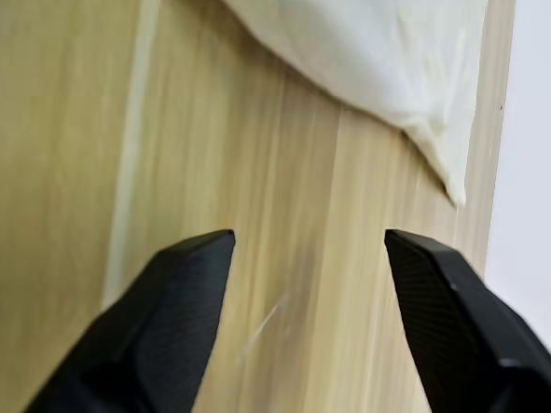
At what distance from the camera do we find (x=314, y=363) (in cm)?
17.9

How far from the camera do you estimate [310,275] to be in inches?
6.65

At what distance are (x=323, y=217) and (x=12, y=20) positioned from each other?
0.155 metres

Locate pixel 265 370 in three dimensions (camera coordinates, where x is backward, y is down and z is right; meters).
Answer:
(-0.148, 0.087, -0.005)

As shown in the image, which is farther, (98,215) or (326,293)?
(326,293)

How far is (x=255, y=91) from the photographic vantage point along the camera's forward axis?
0.419 ft

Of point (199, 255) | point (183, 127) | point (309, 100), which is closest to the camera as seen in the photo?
point (199, 255)

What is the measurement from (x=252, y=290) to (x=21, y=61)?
0.402 ft

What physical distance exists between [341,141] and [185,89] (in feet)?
0.335

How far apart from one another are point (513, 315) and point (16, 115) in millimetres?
147

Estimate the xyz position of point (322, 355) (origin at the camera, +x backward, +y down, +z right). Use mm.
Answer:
(-183, 99, 31)

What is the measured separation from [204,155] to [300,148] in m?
0.057

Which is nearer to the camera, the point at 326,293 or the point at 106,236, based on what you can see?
the point at 106,236

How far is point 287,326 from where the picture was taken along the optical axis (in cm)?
15.9

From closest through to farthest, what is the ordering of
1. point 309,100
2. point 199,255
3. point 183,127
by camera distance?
point 199,255, point 183,127, point 309,100

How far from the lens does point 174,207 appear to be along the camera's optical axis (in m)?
0.108

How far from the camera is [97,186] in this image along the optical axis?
0.309 ft

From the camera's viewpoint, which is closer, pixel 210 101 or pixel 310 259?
pixel 210 101

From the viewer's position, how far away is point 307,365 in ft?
0.569

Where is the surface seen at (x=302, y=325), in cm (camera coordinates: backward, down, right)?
(-16.7, 7.2, 1.6)

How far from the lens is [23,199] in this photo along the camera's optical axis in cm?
8.6

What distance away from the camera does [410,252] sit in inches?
3.06

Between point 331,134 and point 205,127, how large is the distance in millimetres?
83
